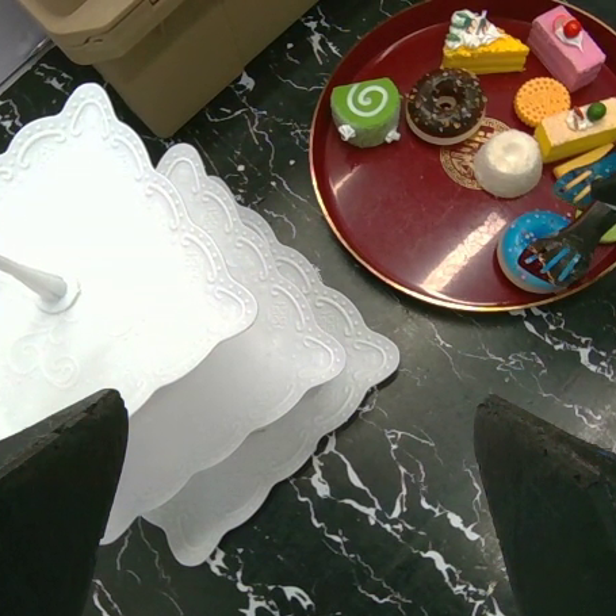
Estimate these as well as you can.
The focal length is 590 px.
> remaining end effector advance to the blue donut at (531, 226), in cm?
28.2 centimetres.
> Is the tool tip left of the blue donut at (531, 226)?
Yep.
